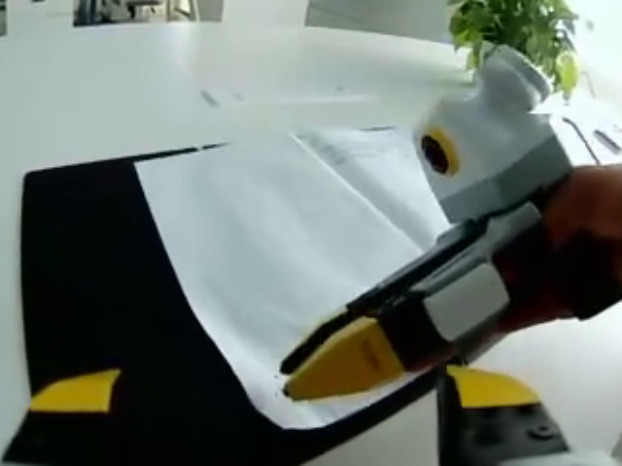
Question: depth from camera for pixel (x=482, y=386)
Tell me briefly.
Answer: Depth: 9.6 centimeters.

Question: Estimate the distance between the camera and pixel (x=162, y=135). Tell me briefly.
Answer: Around 42.1 centimeters.

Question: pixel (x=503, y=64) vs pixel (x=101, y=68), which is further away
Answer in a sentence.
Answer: I'd go with pixel (x=101, y=68).

